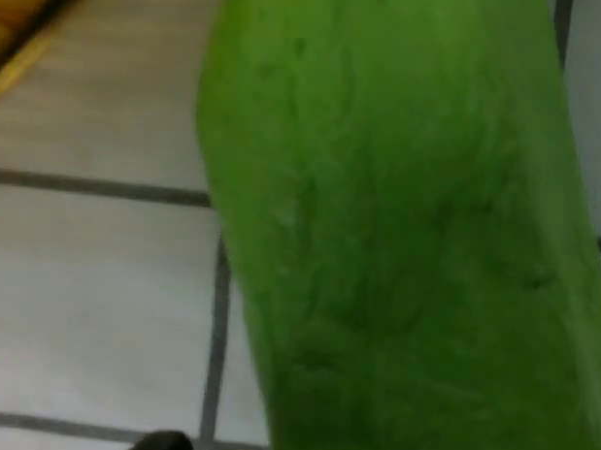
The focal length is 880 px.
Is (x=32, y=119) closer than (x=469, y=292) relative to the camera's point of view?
No

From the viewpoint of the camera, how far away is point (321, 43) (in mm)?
104

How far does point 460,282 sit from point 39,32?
0.271ft

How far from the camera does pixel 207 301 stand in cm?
14.4

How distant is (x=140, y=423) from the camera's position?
0.147m

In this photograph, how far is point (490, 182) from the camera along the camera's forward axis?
10.0cm

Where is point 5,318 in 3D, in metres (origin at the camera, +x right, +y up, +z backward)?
(-0.047, -0.015, -0.149)

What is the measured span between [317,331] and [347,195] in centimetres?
1.6

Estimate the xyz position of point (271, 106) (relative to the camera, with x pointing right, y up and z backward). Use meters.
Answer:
(-0.003, 0.014, -0.106)

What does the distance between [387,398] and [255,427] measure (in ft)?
0.159

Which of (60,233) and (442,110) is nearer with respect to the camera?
(442,110)

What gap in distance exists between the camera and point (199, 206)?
0.472ft

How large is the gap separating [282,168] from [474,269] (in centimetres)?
2.6

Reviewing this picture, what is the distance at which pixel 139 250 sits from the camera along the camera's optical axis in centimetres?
14.6

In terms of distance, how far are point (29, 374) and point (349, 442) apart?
6.7 centimetres

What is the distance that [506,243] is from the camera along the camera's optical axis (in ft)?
0.326

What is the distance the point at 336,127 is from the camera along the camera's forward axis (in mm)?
103

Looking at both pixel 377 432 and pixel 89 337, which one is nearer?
pixel 377 432

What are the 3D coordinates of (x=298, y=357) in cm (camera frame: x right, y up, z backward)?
(0.0, -1.6, -10.5)

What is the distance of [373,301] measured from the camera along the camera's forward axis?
0.332ft
